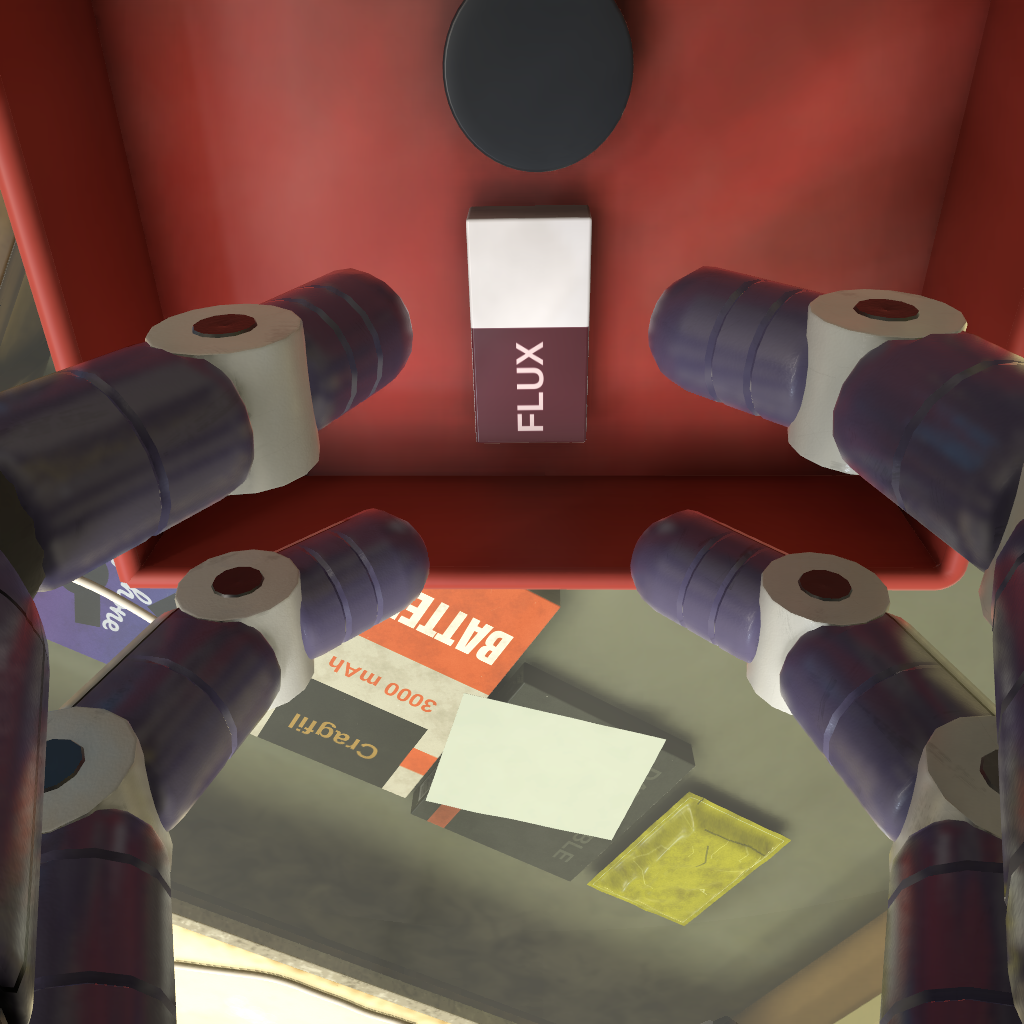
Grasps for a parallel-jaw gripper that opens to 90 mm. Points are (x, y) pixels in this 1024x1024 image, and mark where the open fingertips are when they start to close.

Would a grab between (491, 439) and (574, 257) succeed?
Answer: No

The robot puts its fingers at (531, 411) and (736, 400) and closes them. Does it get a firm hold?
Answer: No

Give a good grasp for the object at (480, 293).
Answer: [[438, 322], [621, 322]]

